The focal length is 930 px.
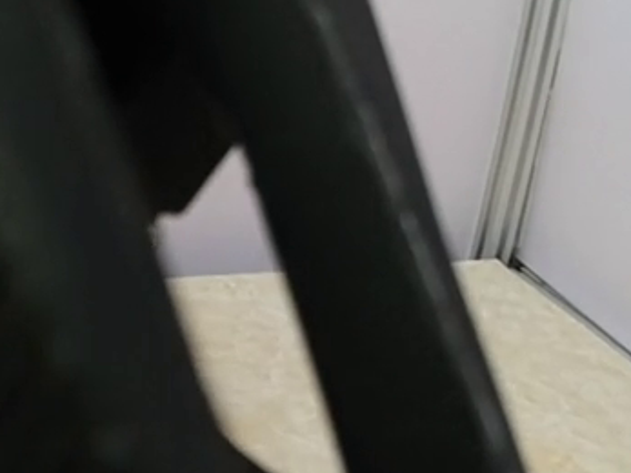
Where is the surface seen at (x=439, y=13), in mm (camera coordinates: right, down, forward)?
(114, -204, 842)

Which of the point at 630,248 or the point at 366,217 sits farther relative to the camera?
the point at 630,248

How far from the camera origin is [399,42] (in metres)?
0.835

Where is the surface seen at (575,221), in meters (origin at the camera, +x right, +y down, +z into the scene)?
(0.247, -0.015, 0.872)

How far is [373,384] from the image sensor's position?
68mm

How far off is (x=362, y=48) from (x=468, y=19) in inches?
32.00

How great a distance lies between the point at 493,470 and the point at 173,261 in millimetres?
770

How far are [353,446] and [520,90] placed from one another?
0.866 m

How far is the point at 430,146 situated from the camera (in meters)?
0.898

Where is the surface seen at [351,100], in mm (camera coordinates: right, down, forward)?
(3, -10, 71)

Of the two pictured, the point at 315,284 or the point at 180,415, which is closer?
the point at 180,415

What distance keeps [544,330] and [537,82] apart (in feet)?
0.841

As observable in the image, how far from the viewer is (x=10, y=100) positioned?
0.119 feet

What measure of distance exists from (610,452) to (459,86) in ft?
1.315

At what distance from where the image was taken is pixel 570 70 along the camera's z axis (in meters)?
0.870

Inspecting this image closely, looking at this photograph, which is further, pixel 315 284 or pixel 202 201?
pixel 202 201

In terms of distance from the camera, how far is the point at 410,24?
0.833 meters

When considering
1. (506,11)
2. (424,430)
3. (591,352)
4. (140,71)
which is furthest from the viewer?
(506,11)

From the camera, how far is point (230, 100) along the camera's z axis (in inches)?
3.03

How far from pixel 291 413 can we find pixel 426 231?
54.6 cm

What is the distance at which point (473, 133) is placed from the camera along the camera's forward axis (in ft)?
3.001

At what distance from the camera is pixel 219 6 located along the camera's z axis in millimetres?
78

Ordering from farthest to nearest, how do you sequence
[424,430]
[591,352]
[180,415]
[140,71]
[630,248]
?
[630,248] > [591,352] > [140,71] > [424,430] > [180,415]
